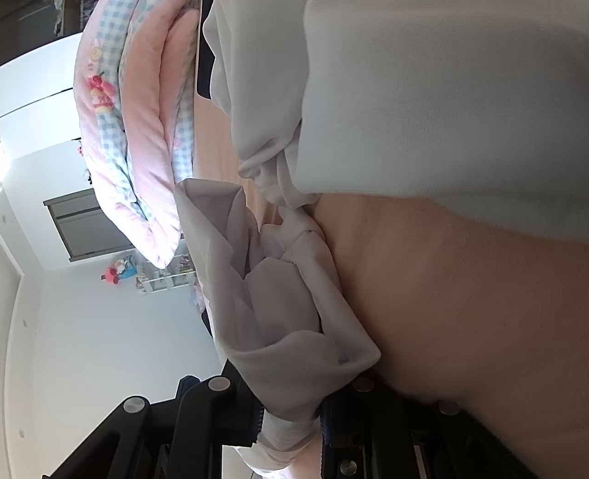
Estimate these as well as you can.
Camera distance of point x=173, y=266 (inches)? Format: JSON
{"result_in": 108.3}
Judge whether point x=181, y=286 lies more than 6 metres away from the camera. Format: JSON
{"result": false}
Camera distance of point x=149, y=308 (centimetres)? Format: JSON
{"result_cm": 247.8}
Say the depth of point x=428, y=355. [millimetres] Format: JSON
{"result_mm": 63}
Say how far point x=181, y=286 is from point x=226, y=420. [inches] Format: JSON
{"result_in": 115.3}
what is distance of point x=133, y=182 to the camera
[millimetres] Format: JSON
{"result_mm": 750}
